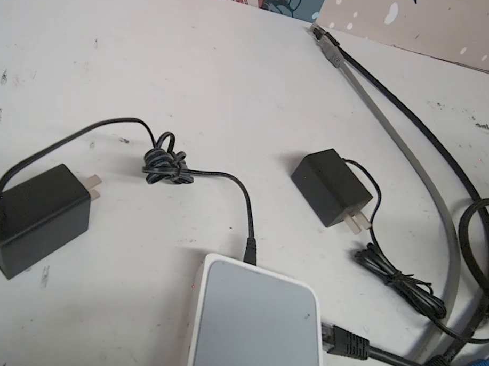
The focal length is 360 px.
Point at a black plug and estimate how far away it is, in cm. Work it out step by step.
Location: (34, 217)
Edge pixels: (22, 182), (62, 245)
Span in pixels = √((62 − 22)² + (245 − 182)²) = 75 px
Physical span ≈ 3.7 cm
Depth = focal length × physical span ÷ span in pixels = 360 × 3.7 ÷ 75 = 17.8 cm
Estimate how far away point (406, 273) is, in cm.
27.0
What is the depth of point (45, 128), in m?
0.249
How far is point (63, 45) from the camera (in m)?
0.304
